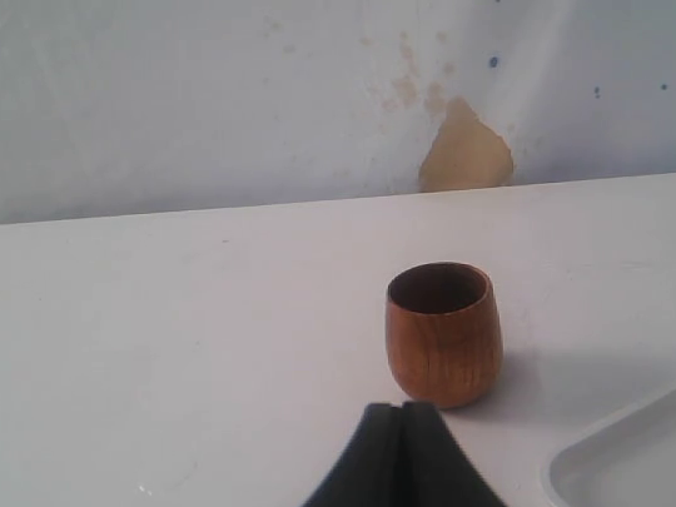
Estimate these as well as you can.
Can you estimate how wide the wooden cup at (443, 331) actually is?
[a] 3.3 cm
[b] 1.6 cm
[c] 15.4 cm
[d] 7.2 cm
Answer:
d
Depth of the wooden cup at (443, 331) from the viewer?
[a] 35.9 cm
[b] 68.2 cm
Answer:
a
